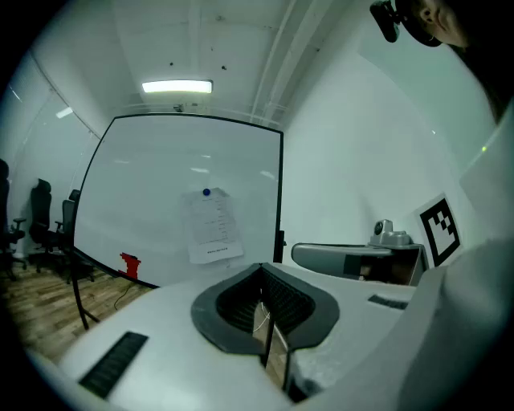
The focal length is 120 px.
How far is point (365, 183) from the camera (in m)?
0.603
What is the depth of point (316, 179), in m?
1.038
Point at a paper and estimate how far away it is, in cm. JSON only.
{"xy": [214, 226], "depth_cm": 47.1}
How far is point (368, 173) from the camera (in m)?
0.591
